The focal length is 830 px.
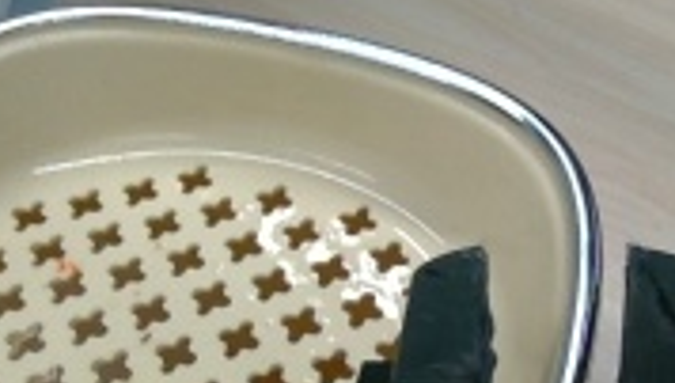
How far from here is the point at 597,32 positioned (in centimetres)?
34.3

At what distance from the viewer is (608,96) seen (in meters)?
0.317

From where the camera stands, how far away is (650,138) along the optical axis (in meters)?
0.299

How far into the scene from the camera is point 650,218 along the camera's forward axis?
0.275 metres
